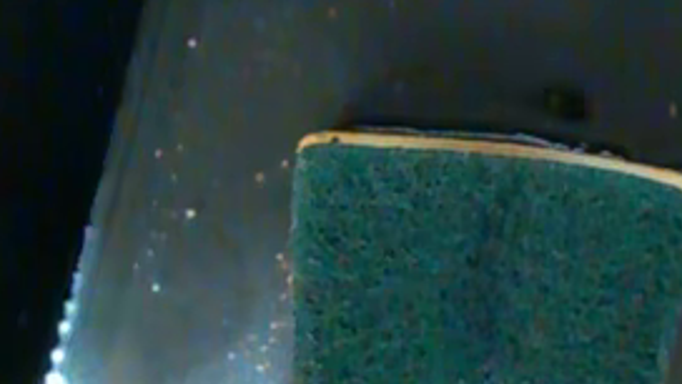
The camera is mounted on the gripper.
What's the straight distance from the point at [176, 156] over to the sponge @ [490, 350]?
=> 6.9 centimeters.
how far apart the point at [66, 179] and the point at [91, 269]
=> 1.8 centimeters.
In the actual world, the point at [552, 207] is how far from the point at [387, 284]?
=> 2.1 centimeters.
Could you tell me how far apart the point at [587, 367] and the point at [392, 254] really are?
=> 2.6 centimeters.
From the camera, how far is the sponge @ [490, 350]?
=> 9.3 centimeters.
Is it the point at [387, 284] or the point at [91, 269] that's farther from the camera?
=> The point at [91, 269].
